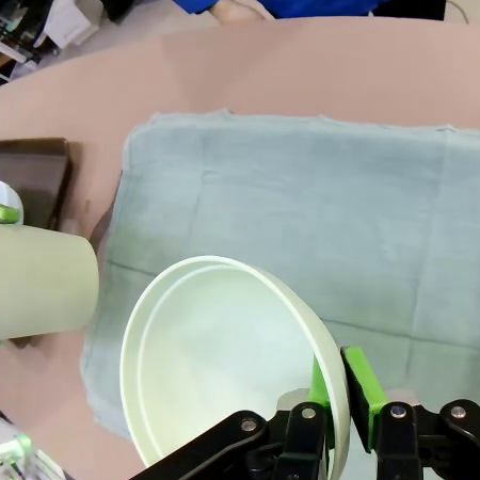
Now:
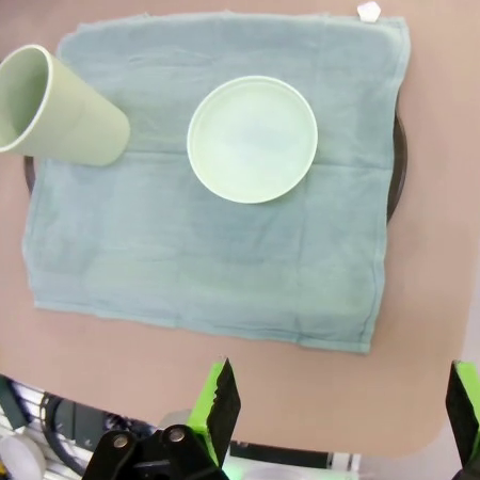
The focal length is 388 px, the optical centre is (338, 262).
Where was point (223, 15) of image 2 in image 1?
[315, 125]
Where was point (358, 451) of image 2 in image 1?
out of view
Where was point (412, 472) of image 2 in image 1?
out of view
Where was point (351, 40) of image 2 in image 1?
out of view
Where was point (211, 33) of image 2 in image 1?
[300, 149]
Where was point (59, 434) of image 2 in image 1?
out of view
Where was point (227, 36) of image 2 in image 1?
[320, 155]
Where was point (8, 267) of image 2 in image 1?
[70, 370]
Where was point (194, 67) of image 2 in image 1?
[279, 192]
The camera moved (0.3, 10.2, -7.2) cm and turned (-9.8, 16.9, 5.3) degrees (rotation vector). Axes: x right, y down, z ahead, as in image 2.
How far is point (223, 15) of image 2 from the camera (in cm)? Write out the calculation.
In image 1: (315, 125)
Lens distortion: too large to triangulate
Estimated depth ≈ 33.4 cm
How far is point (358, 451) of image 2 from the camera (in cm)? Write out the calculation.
In image 1: out of view, so can't triangulate
Estimated depth ≈ 39.5 cm
